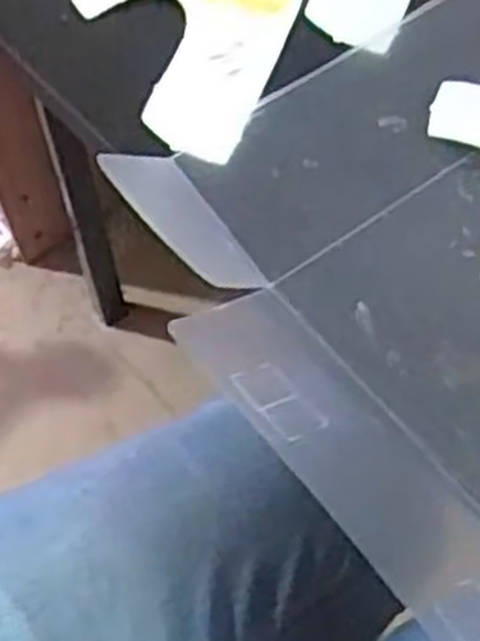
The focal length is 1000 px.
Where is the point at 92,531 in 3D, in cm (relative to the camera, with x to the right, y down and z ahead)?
(-6.3, 9.1, 43.3)

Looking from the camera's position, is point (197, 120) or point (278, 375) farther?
point (197, 120)

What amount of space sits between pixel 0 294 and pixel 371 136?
937mm

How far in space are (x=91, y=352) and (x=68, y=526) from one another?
721 millimetres

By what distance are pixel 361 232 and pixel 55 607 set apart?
0.666 ft

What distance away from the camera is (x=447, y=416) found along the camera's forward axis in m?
0.297

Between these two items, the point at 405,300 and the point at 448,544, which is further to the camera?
the point at 405,300

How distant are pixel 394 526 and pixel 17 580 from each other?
0.681ft

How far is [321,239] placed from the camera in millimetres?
331

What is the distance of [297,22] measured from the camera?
0.389 m

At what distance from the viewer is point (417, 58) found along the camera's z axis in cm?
35.8

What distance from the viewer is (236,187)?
1.122ft

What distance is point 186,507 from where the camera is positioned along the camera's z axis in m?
0.442

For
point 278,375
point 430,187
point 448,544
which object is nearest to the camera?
point 448,544

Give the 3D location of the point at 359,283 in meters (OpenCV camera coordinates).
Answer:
(0.039, -0.012, 0.323)

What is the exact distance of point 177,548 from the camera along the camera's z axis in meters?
0.434

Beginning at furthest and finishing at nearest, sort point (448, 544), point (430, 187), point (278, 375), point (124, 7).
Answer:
point (124, 7)
point (430, 187)
point (278, 375)
point (448, 544)

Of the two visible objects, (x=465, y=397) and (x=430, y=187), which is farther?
(x=430, y=187)

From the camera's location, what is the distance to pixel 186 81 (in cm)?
37.0

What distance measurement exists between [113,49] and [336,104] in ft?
0.347

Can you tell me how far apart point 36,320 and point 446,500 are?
3.137 feet

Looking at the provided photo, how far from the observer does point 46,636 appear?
16.01 inches

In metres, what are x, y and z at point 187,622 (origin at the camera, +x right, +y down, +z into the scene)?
(-0.022, 0.130, 0.429)
